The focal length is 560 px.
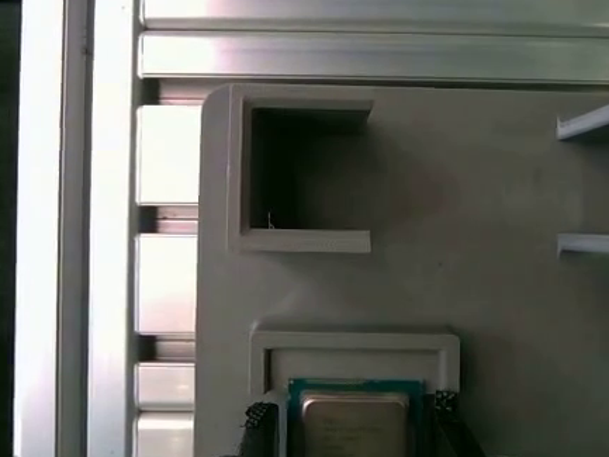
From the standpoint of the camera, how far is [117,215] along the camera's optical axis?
17.6 cm

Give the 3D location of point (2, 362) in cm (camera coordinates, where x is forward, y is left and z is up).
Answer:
(104.5, 55.6, -24.5)

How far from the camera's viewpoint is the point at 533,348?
16.7cm

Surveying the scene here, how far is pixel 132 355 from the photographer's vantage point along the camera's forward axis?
17.7 cm

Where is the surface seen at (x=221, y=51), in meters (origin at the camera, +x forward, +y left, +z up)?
(0.174, 0.026, 0.056)

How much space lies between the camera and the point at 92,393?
177mm

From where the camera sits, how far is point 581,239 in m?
0.151

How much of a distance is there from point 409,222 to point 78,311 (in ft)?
0.352

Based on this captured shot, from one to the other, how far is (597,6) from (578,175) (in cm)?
5.6

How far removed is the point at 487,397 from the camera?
0.550 ft

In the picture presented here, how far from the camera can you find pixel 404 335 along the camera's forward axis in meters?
0.157

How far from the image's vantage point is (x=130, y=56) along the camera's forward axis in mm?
174

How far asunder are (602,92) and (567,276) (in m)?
0.060

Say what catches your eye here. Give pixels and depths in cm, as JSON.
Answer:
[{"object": "cpu", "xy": [353, 450], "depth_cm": 15.4}]

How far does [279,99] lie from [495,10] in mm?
88
